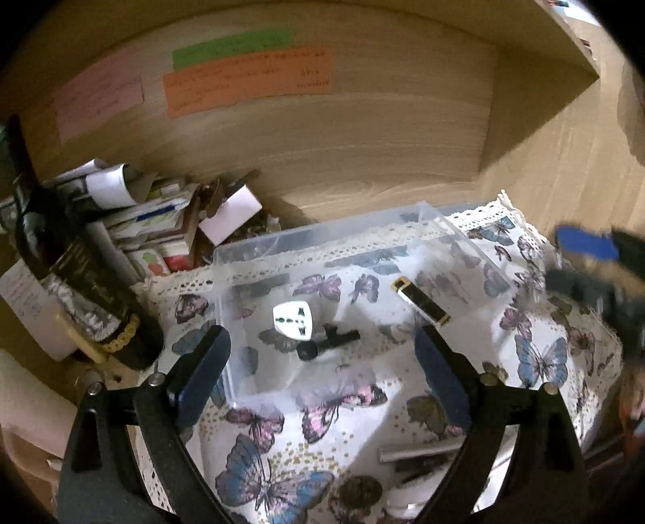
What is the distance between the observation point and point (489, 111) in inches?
12.75

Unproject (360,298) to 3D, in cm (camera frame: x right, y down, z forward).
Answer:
(4.3, 4.4, 27.6)

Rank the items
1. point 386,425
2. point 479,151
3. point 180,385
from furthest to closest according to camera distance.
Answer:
point 479,151, point 386,425, point 180,385

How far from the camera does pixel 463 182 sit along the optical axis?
0.426 m

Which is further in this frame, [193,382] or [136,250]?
[136,250]

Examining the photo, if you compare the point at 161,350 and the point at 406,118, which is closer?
the point at 161,350

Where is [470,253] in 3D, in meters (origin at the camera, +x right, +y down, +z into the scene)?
(0.158, -0.007, 0.231)

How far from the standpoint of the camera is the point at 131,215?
0.630ft

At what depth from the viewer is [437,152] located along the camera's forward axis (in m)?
0.368

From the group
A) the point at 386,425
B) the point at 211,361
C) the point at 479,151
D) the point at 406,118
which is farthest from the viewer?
the point at 479,151

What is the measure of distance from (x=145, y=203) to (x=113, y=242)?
5.5 centimetres

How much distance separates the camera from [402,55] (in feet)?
0.798

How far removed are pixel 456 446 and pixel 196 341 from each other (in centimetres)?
26.7

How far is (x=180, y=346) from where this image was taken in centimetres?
21.8

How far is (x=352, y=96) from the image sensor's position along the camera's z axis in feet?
0.906

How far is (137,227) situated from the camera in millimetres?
184

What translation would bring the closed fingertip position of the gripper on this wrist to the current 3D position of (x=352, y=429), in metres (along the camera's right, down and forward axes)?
(0.026, 0.107, 0.042)

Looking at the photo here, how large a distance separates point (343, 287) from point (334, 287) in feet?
0.035

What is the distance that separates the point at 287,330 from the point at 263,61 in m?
0.300

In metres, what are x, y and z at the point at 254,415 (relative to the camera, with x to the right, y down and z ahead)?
(-0.059, 0.135, 0.180)

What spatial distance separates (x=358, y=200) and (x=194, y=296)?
28.2 centimetres

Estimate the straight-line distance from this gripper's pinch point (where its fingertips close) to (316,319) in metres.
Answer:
0.130

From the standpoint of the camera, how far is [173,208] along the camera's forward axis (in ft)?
0.669

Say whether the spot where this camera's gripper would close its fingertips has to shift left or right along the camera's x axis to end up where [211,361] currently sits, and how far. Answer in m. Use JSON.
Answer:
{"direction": "left", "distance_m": 0.044}

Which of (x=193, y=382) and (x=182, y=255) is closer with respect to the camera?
(x=193, y=382)

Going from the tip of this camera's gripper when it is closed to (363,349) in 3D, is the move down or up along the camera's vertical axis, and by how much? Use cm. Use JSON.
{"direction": "down", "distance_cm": 5.2}

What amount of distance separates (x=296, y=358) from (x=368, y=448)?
10.9 centimetres
